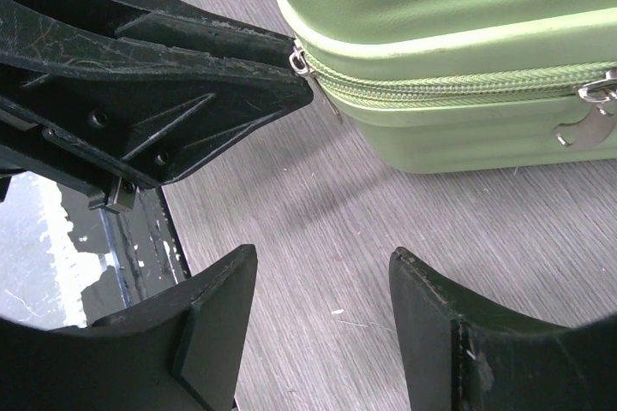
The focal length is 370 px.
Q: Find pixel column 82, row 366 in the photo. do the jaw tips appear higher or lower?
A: The jaw tips are higher in the photo.
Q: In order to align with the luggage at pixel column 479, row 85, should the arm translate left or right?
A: Right, that's it.
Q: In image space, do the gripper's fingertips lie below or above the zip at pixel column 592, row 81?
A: The gripper's fingertips appear below the zip at pixel column 592, row 81 in the photo.
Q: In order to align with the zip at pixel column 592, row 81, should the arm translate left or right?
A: Right, that's it.
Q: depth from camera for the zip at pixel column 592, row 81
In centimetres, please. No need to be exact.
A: 10 centimeters or so.
